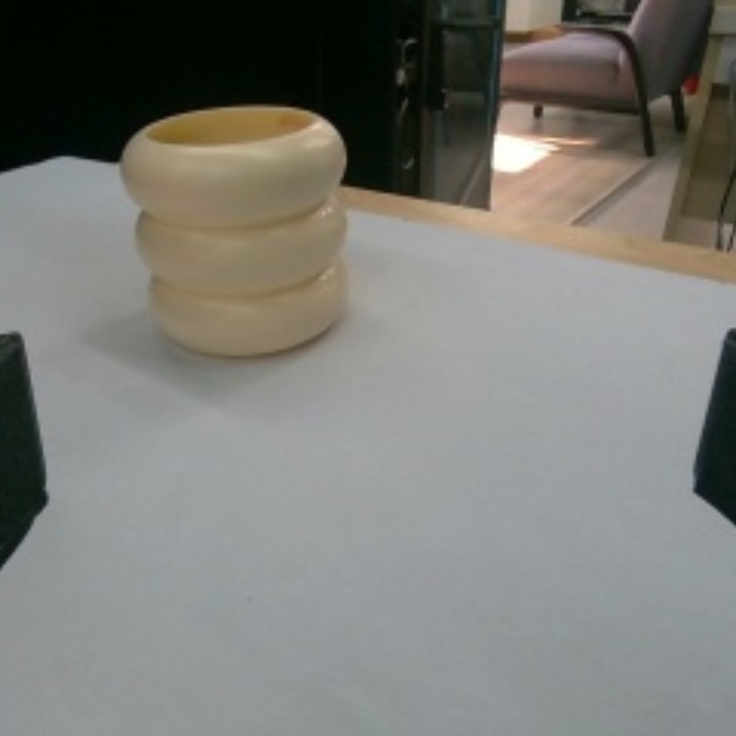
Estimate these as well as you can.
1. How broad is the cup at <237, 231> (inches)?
Maybe 3.8in.
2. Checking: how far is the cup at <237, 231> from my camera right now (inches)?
The camera is 11.3in from the cup at <237, 231>.
